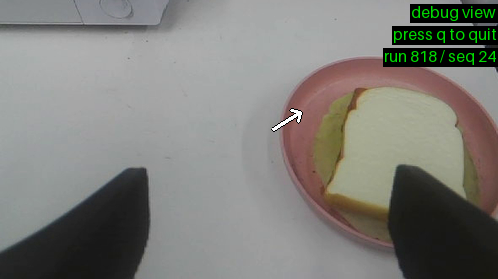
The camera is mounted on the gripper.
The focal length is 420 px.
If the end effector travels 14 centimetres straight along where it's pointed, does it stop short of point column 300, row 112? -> Yes.
